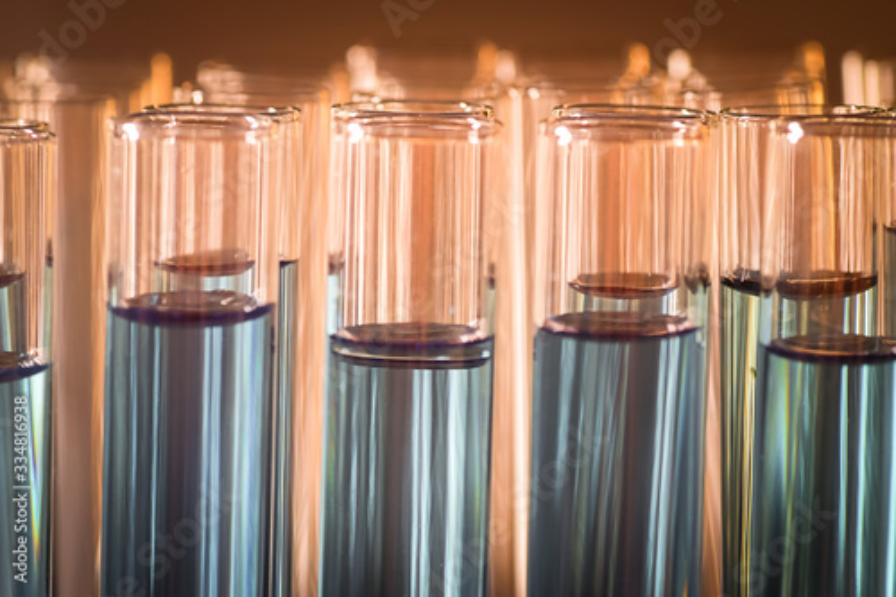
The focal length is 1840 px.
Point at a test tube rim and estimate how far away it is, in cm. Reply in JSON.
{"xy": [411, 113], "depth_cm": 18.0}
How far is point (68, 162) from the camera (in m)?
0.209
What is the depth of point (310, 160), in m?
0.208
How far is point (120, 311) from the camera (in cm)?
17.9
